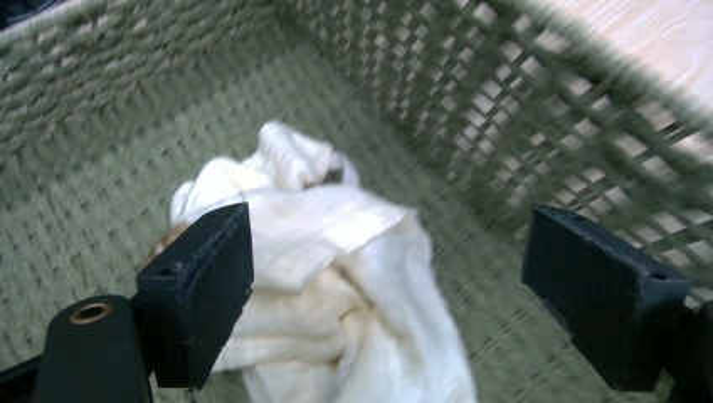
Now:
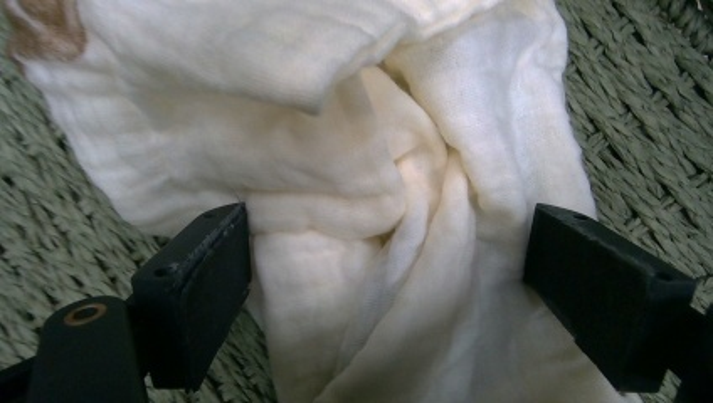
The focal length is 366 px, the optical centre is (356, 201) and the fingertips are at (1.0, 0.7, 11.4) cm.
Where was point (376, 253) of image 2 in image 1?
[332, 371]
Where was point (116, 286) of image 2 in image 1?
out of view
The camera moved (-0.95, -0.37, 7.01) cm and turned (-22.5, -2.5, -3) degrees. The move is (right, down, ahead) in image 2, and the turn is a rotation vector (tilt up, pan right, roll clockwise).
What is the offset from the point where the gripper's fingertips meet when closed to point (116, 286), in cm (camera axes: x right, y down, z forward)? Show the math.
Same point in image 1: out of view, so can't triangulate
Depth by eye ≈ 12.0 cm
Right of the camera = (x - centre x) * depth / focal length = (116 - 356) * 12.0 / 366 = -7.9 cm
Down from the camera = (y - centre y) * depth / focal length = (286 - 201) * 12.0 / 366 = 2.8 cm
From the fingertips = (right, down, depth) - fingertips = (-7.9, 2.8, 12.0) - (1.0, 0.7, 11.4) = (-8.9, 2.1, 0.6) cm
Between the fingers? no
